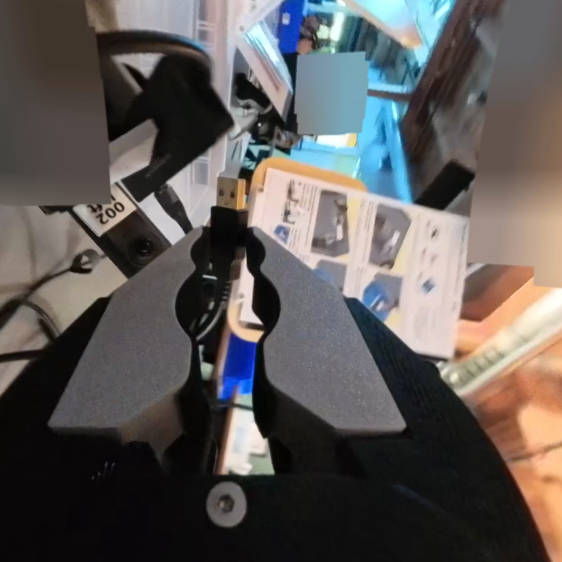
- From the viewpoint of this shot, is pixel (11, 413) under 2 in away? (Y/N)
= N
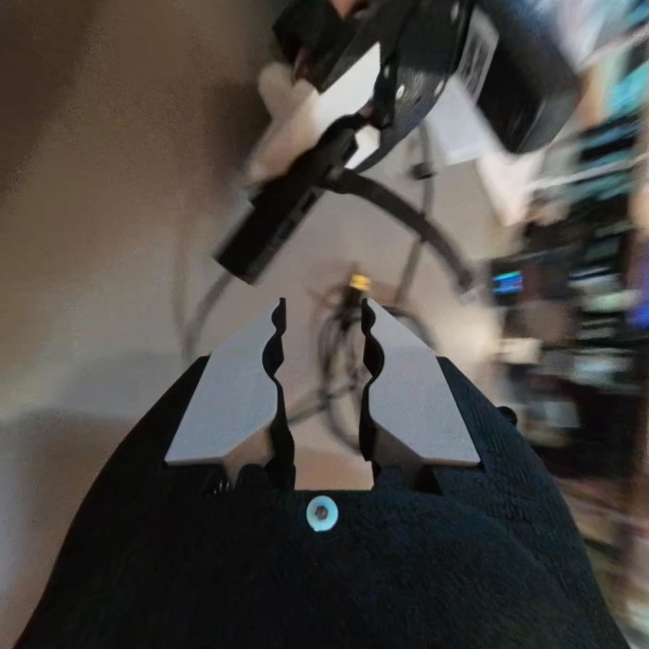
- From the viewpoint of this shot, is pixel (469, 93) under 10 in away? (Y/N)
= Y
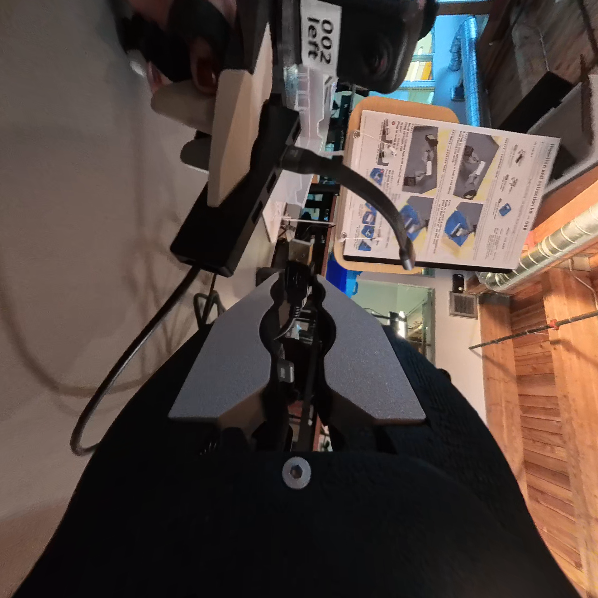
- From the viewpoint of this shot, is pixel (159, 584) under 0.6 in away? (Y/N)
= N
